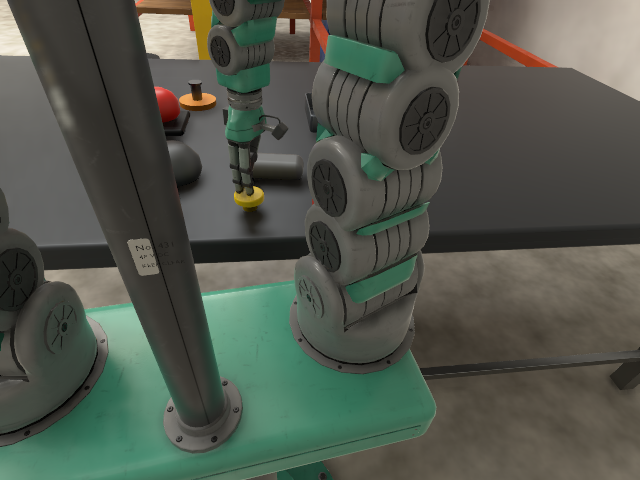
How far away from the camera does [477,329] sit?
1.629m

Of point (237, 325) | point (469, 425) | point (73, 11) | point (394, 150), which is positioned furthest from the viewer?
point (469, 425)

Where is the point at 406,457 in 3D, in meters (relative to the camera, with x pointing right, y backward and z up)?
(0.280, -1.223, -0.705)

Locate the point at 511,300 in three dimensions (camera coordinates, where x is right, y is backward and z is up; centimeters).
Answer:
(89.7, -176.7, -28.3)

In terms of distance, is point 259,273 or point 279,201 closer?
point 279,201

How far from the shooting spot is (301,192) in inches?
32.85

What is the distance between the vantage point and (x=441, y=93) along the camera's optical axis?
316 mm

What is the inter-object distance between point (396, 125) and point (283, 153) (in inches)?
27.04

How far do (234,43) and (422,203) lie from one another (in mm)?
366

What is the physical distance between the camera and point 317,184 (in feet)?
1.307

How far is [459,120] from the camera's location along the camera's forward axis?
1.193 m

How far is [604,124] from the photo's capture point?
123.3cm

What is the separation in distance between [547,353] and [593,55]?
2192 millimetres

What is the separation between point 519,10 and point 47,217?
393.2 centimetres

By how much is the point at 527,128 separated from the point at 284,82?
833 mm

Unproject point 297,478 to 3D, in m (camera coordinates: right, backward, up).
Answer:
(-0.067, -1.120, -0.708)

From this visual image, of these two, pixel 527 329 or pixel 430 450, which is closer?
pixel 430 450

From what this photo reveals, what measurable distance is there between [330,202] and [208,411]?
25.5 centimetres

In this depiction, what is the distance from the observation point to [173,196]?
24.3 centimetres

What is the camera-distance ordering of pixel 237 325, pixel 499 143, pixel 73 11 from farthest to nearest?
pixel 499 143, pixel 237 325, pixel 73 11

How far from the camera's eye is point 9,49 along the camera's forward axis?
4.247 meters

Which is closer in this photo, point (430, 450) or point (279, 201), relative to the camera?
point (279, 201)

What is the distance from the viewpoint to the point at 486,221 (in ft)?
2.588
